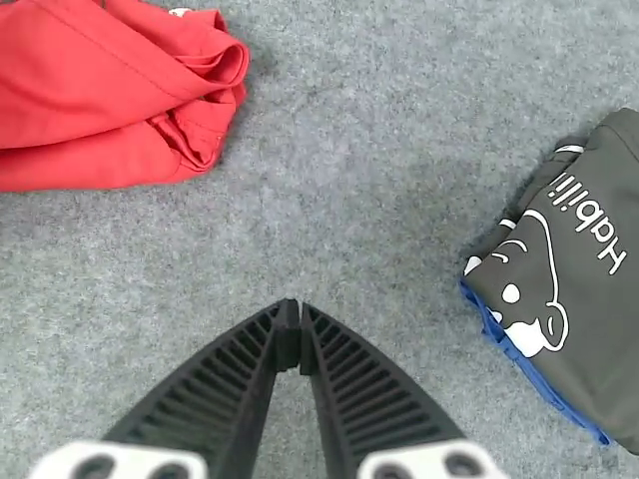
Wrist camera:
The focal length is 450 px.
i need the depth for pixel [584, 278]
27.6 cm from the camera.
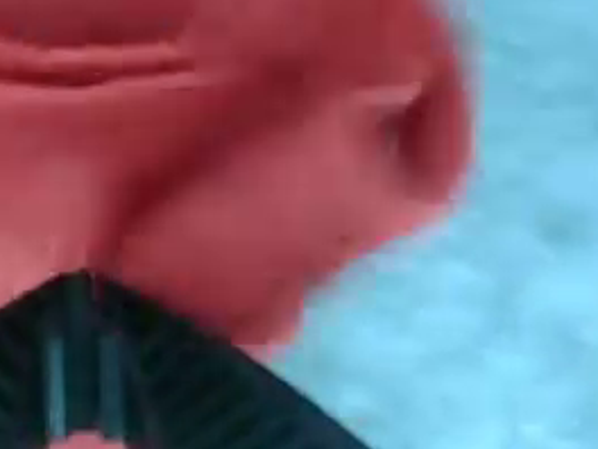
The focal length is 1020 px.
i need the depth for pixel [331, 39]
13.9 cm from the camera.
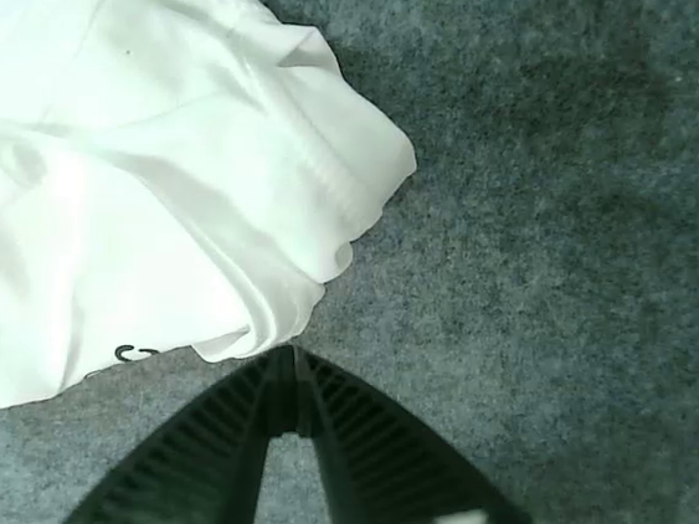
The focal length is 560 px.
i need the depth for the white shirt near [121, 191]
15.9 cm from the camera.
